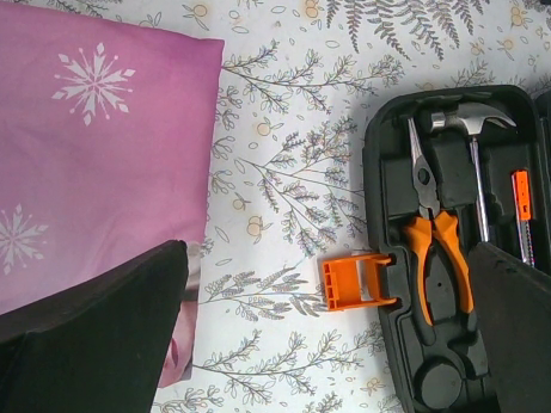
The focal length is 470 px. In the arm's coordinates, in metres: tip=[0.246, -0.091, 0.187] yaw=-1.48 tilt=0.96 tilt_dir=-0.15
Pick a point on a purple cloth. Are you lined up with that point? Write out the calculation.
Purple cloth: at (84, 117)
Where the gripper would land if lowered vertically: (246, 229)
Error right in the picture ≈ -0.095 m
Error up in the picture ≈ 0.063 m
Picture right, in the arm's axes = (cos(yaw), sin(yaw)) = (cos(-1.48), sin(-1.48)) = (0.091, -0.996)
Picture up, in the arm's axes = (-sin(yaw), cos(yaw)) = (0.996, 0.091)
Move = error right * picture right + error up * picture up = -0.095 * (0.091, -0.996) + 0.063 * (0.996, 0.091) = (0.054, 0.100) m
Goal = tip + move = (0.246, -0.091) + (0.054, 0.100) = (0.300, 0.009) m
Length of the move = sqrt(0.054^2 + 0.100^2) = 0.114 m
Lined up (within 0.02 m)? 0.114 >= 0.02, so no
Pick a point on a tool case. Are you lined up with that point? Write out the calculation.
Tool case: at (439, 364)
Where the gripper would land if lowered vertically: (246, 229)
Error right in the picture ≈ 0.138 m
Error up in the picture ≈ -0.100 m
Picture right, in the arm's axes = (cos(yaw), sin(yaw)) = (cos(-1.48), sin(-1.48)) = (0.091, -0.996)
Picture up, in the arm's axes = (-sin(yaw), cos(yaw)) = (0.996, 0.091)
Move = error right * picture right + error up * picture up = 0.138 * (0.091, -0.996) + (-0.100) * (0.996, 0.091) = (-0.087, -0.147) m
Goal = tip + move = (0.246, -0.091) + (-0.087, -0.147) = (0.159, -0.238) m
Length of the move = sqrt((-0.087)^2 + (-0.147)^2) = 0.171 m
Lined up (within 0.02 m)? 0.171 >= 0.02, so no
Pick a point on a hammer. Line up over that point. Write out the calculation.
Hammer: at (471, 115)
Where the gripper would land if lowered vertically: (246, 229)
Error right in the picture ≈ 0.162 m
Error up in the picture ≈ 0.085 m
Picture right, in the arm's axes = (cos(yaw), sin(yaw)) = (cos(-1.48), sin(-1.48)) = (0.091, -0.996)
Picture up, in the arm's axes = (-sin(yaw), cos(yaw)) = (0.996, 0.091)
Move = error right * picture right + error up * picture up = 0.162 * (0.091, -0.996) + 0.085 * (0.996, 0.091) = (0.099, -0.154) m
Goal = tip + move = (0.246, -0.091) + (0.099, -0.154) = (0.345, -0.245) m
Length of the move = sqrt(0.099^2 + (-0.154)^2) = 0.183 m
Lined up to begin with (within 0.02 m)? 0.183 >= 0.02, so no
